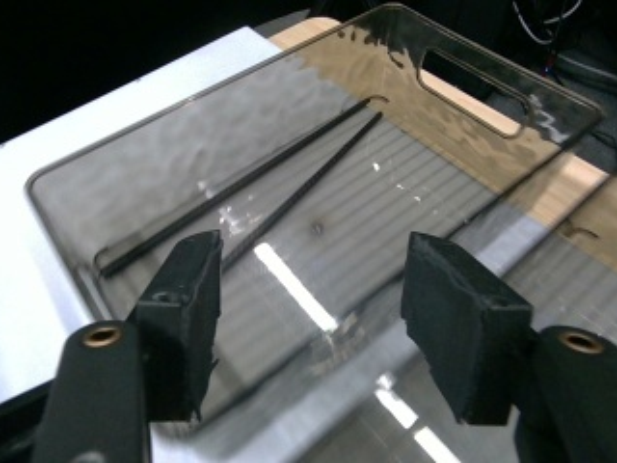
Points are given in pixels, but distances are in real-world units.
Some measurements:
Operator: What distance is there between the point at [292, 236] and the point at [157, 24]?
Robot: 28.7 centimeters.
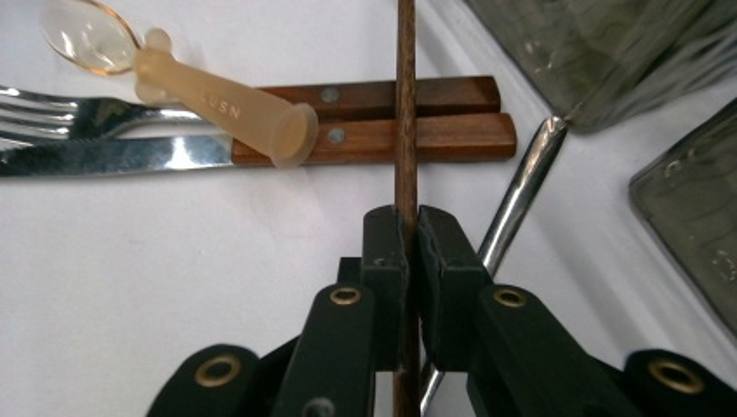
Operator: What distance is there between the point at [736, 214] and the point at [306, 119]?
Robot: 11.6 centimeters.
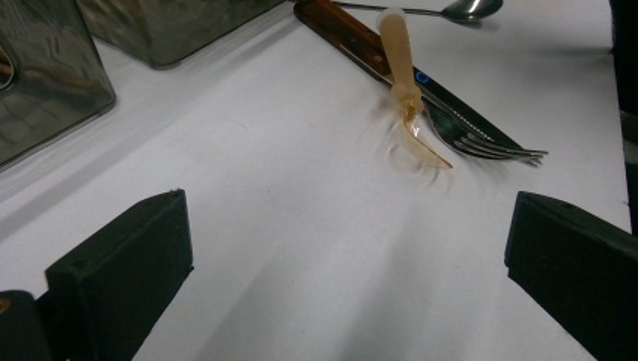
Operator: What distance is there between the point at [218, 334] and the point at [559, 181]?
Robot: 18.7 centimeters.
